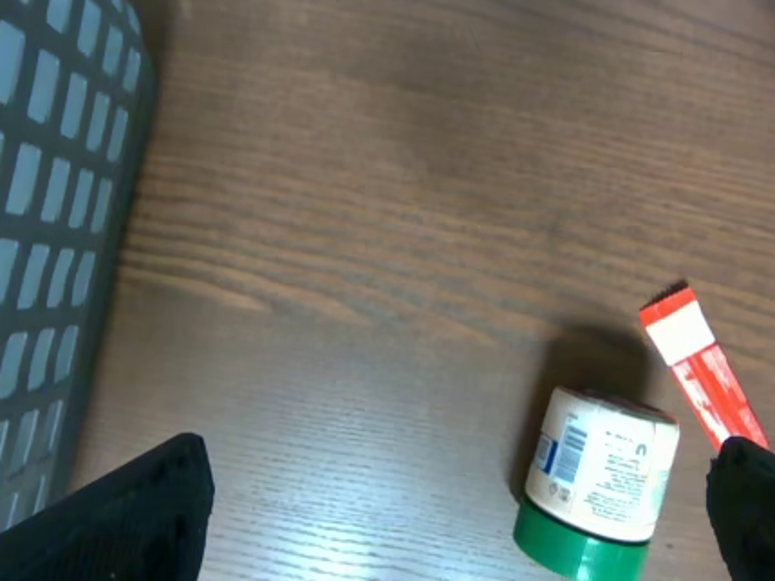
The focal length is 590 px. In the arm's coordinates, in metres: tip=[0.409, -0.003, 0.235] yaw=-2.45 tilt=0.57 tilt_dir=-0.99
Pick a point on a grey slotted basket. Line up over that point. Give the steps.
Grey slotted basket: at (15, 78)
Going straight down, the gripper lands at: (424, 366)
Error right in the image ≈ -0.147 m
Error up in the image ≈ 0.108 m
Image right, in the arm's axes = (cos(yaw), sin(yaw)) = (cos(-2.45), sin(-2.45)) = (-0.770, -0.638)
Image up, in the arm's axes = (-sin(yaw), cos(yaw)) = (0.638, -0.770)
Move = error right × image right + error up × image up = -0.147 × (-0.770, -0.638) + 0.108 × (0.638, -0.770) = (0.182, 0.011) m
Goal = tip + move = (0.409, -0.003) + (0.182, 0.011) = (0.591, 0.008) m
Distance to move = √(0.182² + 0.011²) = 0.182 m
Already lined up (within 0.02 m)? 0.182 ≥ 0.02, so no
